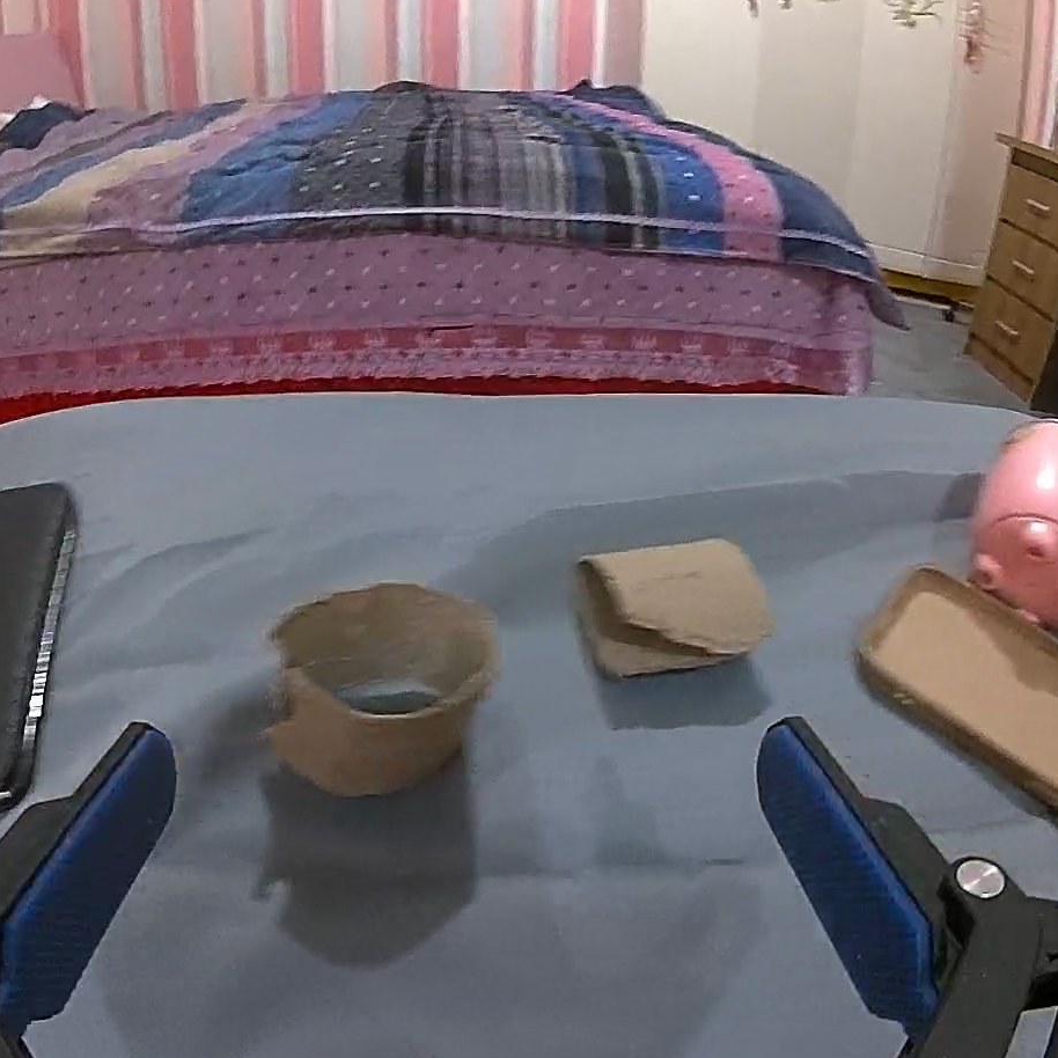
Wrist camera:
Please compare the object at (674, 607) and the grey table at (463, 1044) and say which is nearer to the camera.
The grey table.
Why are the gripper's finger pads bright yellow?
They're blue, not yellow.
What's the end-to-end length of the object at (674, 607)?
~6.3 cm.
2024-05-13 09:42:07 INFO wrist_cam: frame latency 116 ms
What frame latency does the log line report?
116 ms
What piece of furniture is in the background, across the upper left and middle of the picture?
Bed
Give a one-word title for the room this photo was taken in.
Bedroom
